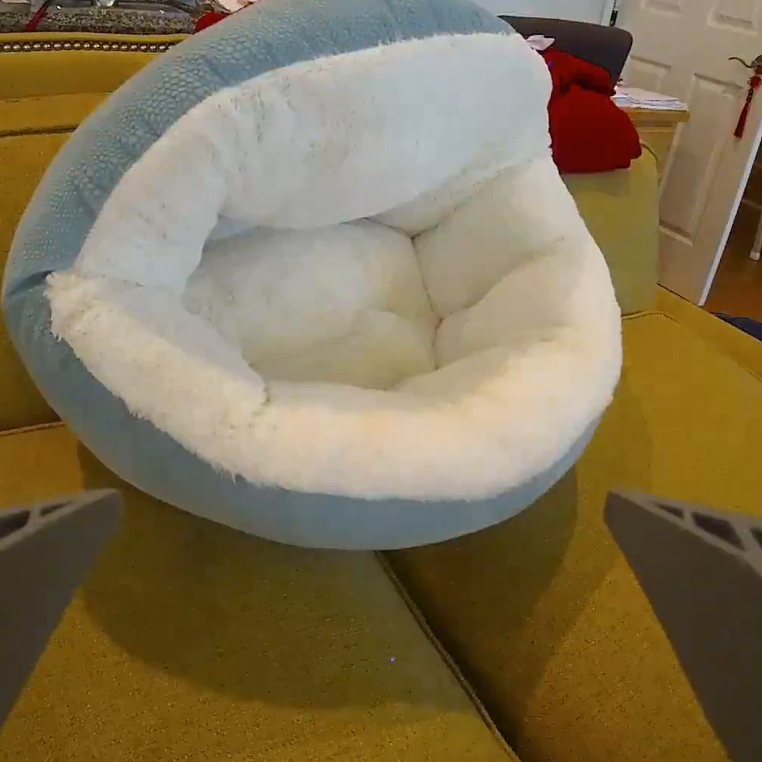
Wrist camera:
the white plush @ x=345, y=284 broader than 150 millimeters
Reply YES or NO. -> YES.
